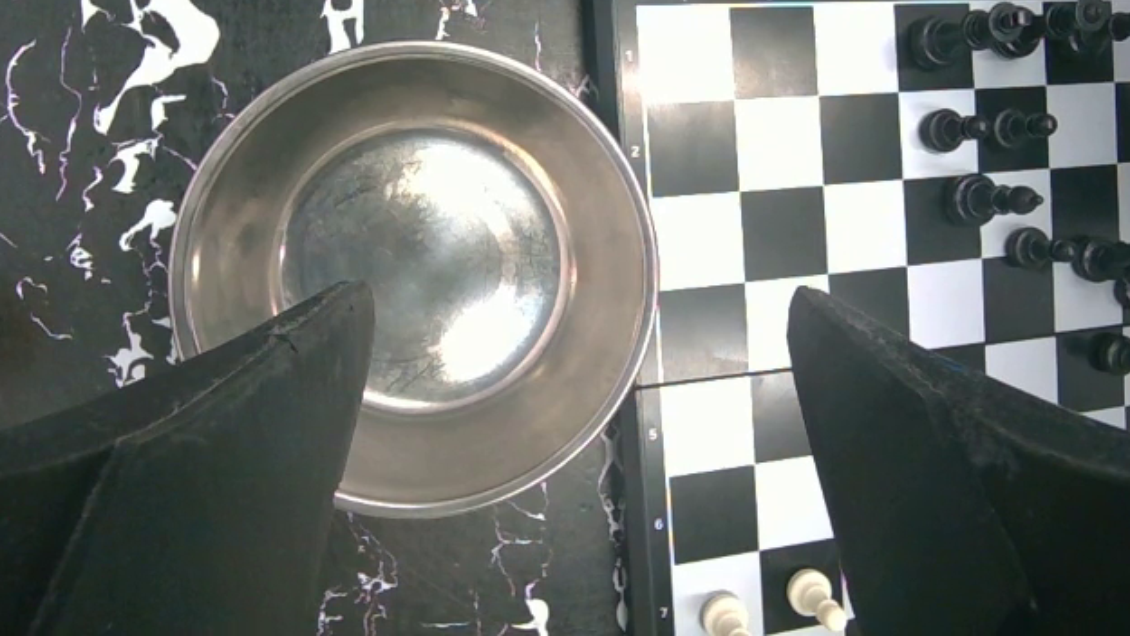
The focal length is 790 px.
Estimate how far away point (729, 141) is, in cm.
27.0
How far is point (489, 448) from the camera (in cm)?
24.7
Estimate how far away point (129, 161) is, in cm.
24.5
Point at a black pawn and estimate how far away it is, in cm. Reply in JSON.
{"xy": [1118, 356], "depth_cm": 29.9}
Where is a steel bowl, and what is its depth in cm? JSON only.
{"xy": [414, 174], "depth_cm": 25.9}
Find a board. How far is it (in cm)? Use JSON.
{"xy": [765, 103], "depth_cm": 27.2}
